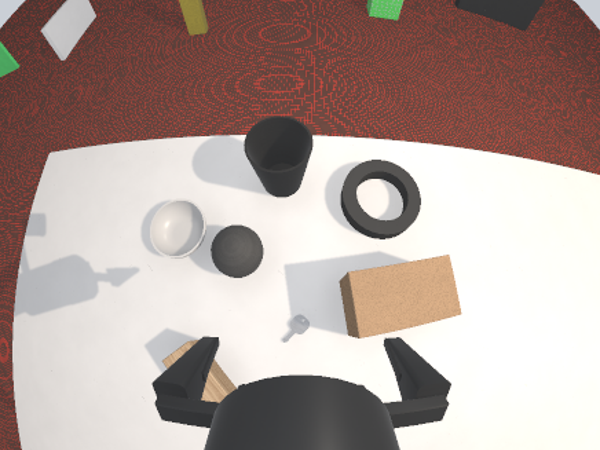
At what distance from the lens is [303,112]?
1.260 m

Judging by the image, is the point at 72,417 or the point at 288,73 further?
the point at 288,73

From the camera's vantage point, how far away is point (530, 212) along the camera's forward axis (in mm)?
425

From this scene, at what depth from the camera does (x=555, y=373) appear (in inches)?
13.04

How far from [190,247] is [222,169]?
128mm

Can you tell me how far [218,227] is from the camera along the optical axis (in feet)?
1.356

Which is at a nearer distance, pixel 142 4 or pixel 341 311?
pixel 341 311

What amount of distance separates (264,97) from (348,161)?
3.300 ft

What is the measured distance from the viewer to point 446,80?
1.363 meters

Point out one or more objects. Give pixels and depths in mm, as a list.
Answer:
- bowl [178,229]: 408 mm
- cup [280,153]: 421 mm
- ball [237,251]: 336 mm
- box [399,296]: 309 mm
- key [297,326]: 367 mm

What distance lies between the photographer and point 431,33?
1511mm

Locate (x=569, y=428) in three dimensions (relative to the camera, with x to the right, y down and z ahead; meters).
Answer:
(0.492, 0.377, 0.291)

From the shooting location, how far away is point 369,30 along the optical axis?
4.864 feet

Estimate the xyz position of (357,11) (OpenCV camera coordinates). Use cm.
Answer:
(35.2, -137.8, 155.6)

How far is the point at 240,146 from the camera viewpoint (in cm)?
45.6

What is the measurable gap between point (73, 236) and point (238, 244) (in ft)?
1.065

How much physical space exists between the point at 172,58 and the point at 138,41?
41.8cm
